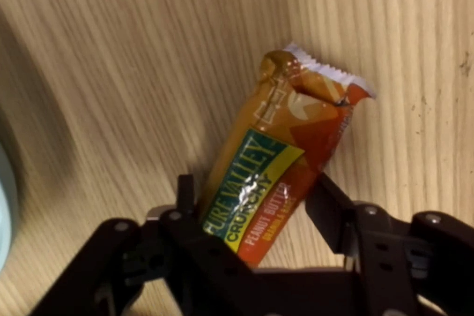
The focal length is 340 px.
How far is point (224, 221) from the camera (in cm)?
14.8
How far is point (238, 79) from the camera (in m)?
0.152
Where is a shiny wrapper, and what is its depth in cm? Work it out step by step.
Pixel: (276, 146)
Endpoints: (234, 123), (316, 179)
Span in the image = sqrt((316 - 234)^2 + (179 - 123)^2) = 99 px
Real span ≈ 4.2 cm
Depth = focal length * real span / span in the image = 340 * 4.2 / 99 = 14.4 cm
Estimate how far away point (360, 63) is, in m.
0.148
